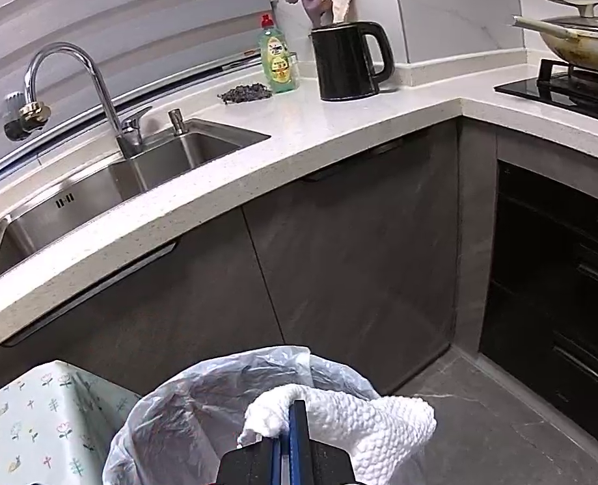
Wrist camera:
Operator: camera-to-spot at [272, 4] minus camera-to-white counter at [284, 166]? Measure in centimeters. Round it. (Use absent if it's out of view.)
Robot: roughly 51 cm
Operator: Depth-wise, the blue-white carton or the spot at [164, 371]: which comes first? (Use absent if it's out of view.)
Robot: absent
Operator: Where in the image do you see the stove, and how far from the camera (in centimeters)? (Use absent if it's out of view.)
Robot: [563, 99], 69 cm
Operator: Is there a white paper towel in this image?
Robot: yes
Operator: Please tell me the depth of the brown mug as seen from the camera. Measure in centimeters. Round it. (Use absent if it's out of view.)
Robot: absent
